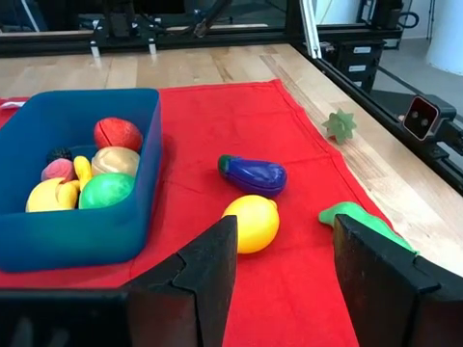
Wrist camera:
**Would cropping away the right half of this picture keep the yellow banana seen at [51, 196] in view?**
yes

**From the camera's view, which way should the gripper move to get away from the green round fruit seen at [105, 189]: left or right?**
right

